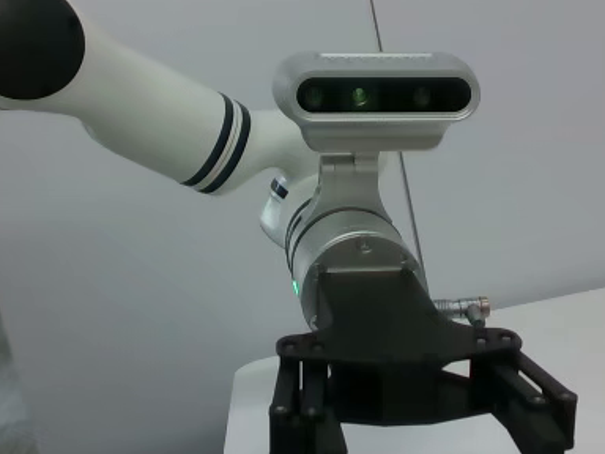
Which object, the surface at (493, 374) or the surface at (82, 196), has more distance to the camera? surface at (82, 196)
Can you measure the surface at (493, 374) to the surface at (500, 193)? Measure in inches. Digits only. 20.5
depth of the surface at (367, 37)
Measure in inches. Digits only. 33.7
